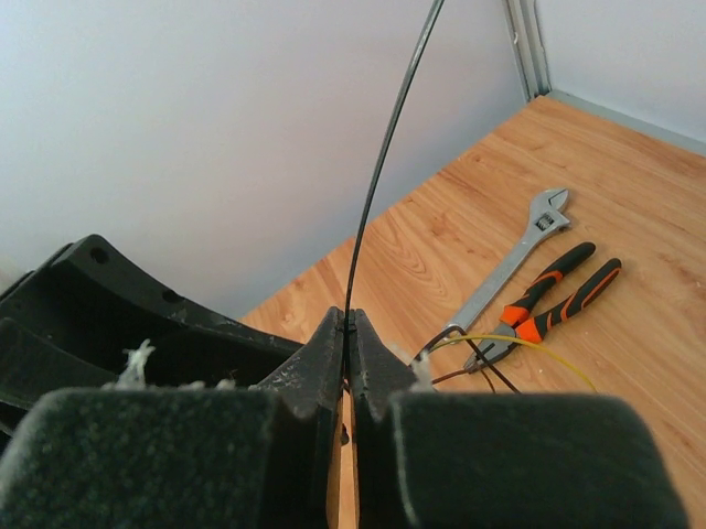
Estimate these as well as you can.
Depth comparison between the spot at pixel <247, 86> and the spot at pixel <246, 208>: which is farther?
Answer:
The spot at pixel <246, 208>.
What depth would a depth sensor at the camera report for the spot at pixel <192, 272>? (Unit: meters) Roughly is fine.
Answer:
0.69 m.
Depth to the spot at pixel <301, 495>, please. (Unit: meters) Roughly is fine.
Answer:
0.05 m.
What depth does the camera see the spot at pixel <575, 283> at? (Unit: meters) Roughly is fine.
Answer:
0.47 m.
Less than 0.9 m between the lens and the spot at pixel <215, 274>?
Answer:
Yep.
